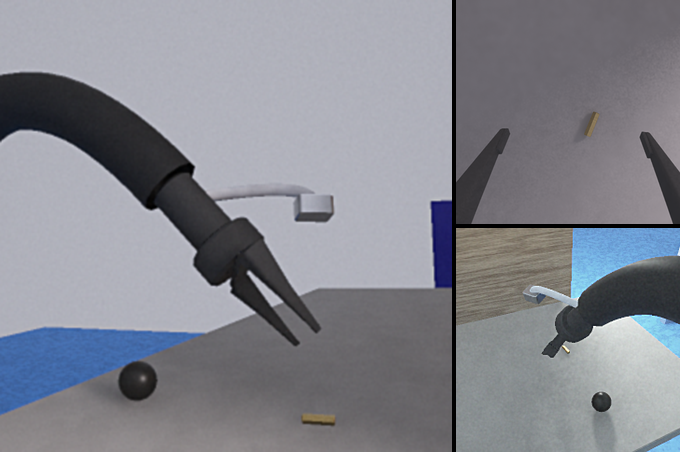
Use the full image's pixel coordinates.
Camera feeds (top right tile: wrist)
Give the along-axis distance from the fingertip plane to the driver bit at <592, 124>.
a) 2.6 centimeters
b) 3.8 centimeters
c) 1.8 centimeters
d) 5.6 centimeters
d
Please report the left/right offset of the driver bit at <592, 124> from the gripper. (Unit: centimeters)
2.0 centimeters to the right
